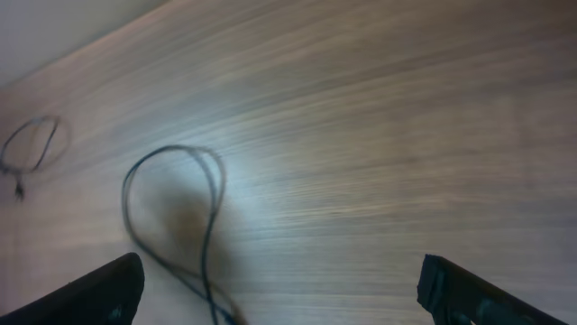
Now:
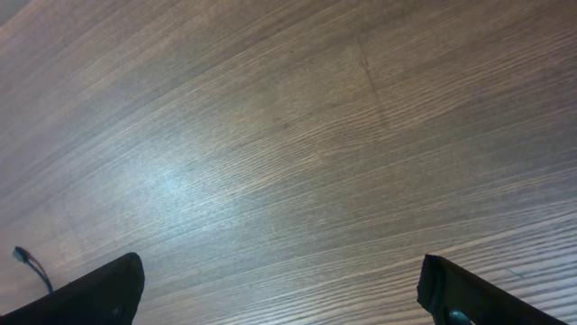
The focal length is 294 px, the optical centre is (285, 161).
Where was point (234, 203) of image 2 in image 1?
[336, 223]
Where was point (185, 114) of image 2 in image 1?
[305, 123]
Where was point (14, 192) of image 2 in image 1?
[120, 156]
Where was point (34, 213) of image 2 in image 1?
[132, 179]
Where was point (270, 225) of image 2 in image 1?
[370, 256]
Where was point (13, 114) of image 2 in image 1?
[140, 86]
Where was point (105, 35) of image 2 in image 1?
[245, 35]
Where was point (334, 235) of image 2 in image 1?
hidden
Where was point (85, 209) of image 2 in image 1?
[180, 189]
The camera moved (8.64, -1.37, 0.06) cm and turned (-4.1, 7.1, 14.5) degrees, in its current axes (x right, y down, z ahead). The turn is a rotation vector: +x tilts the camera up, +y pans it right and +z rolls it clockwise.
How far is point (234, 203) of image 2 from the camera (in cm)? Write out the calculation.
Same point in image 1: (336, 223)
Lens distortion: small
Without the rotation = (336, 223) rotated by (4.1, -7.1, -14.5) degrees = (310, 191)
Disparity in x = 310 − 234 = 76 px
Pixels from centre = 310 − 285 = 25 px
Depth = (focal length × move right − pixels from centre × move ahead) / disparity = (294 × 8.64 − 25 × 0.06) / 76 = (2540.16 − 1.5) / 76 = 2538.66 / 76 = 33.4 cm
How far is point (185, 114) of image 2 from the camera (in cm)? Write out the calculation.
Same point in image 1: (305, 123)
Lens distortion: small
Without the rotation = (305, 123) rotated by (4.1, -7.1, -14.5) degrees = (256, 102)
Disparity in x = 256 − 185 = 71 px
Pixels from centre = 256 − 285 = -29 px
Depth = (focal length × move right − pixels from centre × move ahead) / disparity = (294 × 8.64 − (-29) × 0.06) / 71 = (2540.16 − (-1.74)) / 71 = 2541.9 / 71 = 35.8 cm
